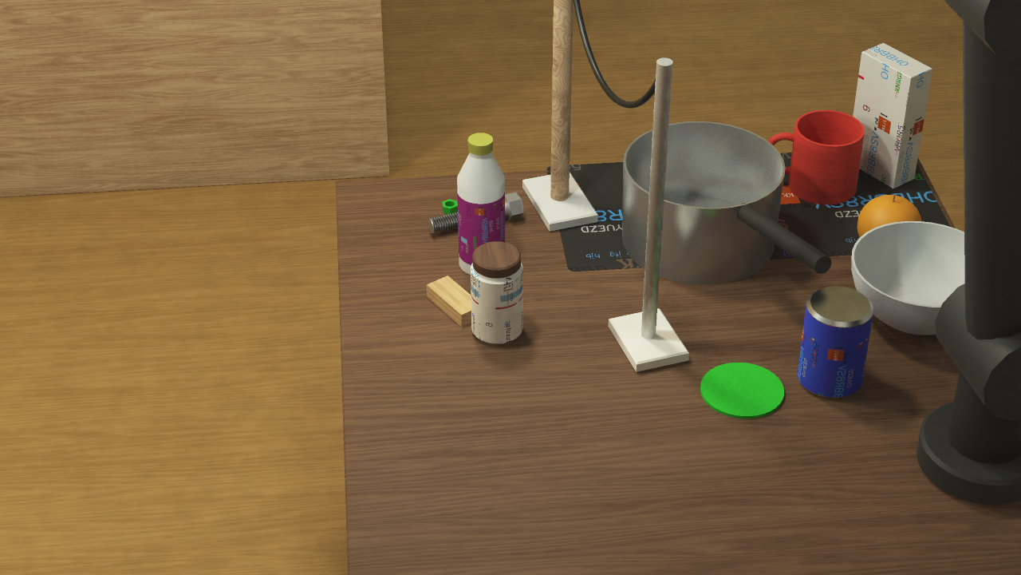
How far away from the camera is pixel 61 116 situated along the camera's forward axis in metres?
3.359

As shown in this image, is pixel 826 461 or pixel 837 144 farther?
pixel 837 144

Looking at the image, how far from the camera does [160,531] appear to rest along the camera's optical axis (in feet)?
8.903

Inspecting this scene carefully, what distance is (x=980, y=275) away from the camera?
5.583 ft

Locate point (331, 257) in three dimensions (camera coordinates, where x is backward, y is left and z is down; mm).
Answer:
(-3296, 339, -57)

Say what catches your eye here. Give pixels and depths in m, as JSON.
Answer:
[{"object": "block", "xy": [451, 299], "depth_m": 2.095}, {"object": "nut", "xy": [450, 207], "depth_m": 2.267}]

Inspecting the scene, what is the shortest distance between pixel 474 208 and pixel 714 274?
0.307 metres

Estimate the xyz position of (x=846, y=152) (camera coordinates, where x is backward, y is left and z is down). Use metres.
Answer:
(-2.244, -0.434, -0.173)

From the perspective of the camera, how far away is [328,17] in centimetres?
328.7

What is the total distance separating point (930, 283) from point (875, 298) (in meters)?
0.145

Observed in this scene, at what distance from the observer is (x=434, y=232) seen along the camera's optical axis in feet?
7.290

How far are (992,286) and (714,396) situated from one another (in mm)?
385

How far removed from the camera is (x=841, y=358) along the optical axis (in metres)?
1.936

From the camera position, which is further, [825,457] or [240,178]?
[240,178]

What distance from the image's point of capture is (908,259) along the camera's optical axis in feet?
7.016

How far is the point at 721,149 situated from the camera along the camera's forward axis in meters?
2.251

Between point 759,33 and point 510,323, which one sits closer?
point 510,323

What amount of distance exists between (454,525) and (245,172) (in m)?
1.791
